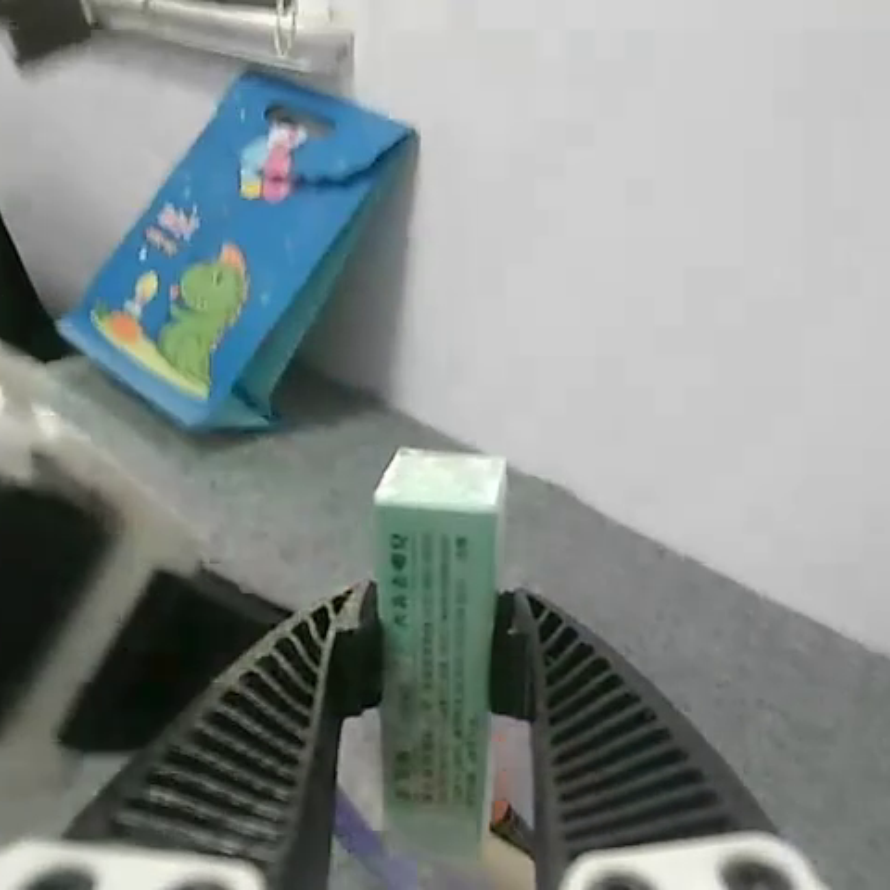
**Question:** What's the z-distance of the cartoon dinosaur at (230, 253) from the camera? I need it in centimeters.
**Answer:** Depth: 62.8 centimeters.

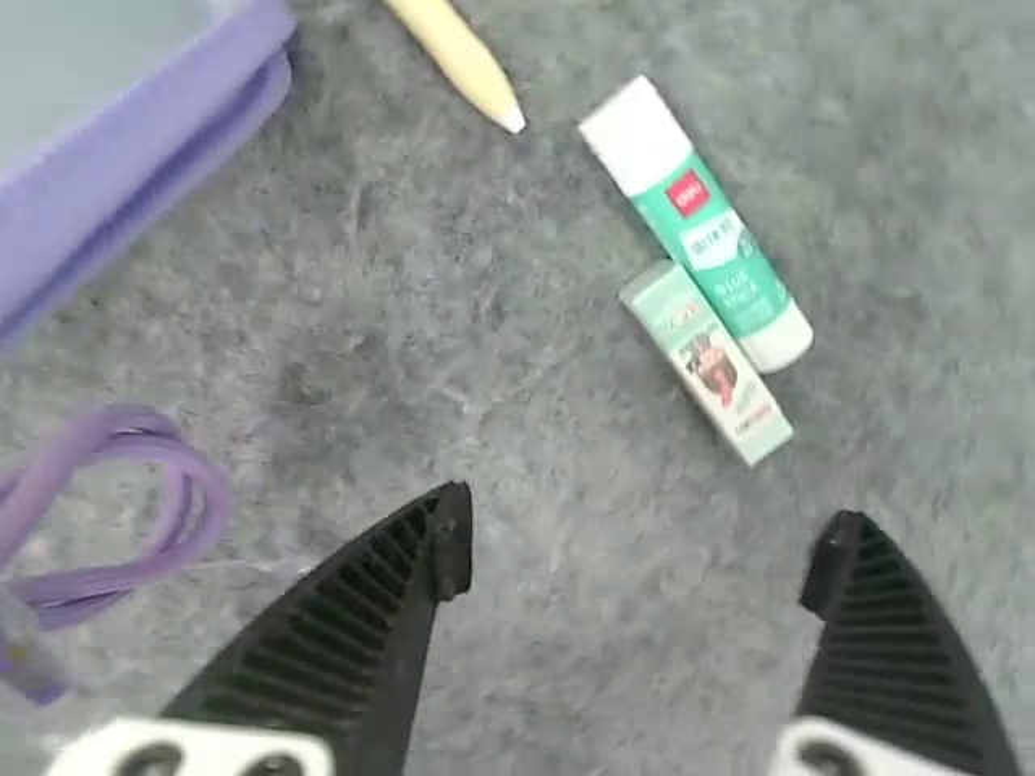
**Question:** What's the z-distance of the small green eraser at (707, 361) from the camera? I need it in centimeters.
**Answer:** Depth: 18.9 centimeters.

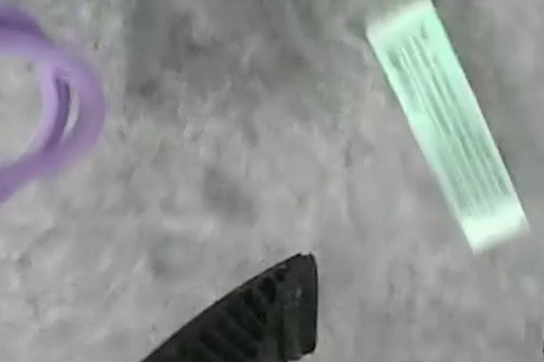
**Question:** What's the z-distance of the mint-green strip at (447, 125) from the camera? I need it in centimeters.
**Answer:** Depth: 16.5 centimeters.

